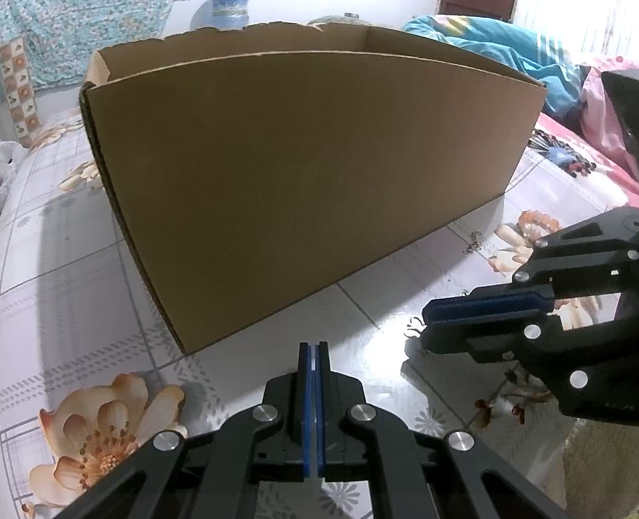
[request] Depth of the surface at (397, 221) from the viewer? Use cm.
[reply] 16 cm.
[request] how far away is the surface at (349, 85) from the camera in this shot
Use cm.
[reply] 8 cm.
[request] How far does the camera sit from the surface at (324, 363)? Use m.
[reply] 0.10 m.
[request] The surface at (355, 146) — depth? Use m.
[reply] 0.10 m.
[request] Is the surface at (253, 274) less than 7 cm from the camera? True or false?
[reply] False.
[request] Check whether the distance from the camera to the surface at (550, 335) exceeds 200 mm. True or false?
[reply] False.
